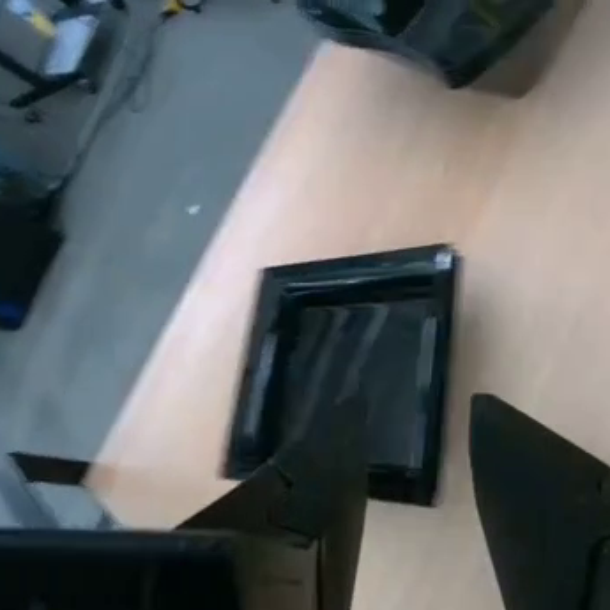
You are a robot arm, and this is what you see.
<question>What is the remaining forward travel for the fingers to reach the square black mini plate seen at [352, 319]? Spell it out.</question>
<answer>Five centimetres</answer>
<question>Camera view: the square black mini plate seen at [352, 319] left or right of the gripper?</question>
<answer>Left</answer>
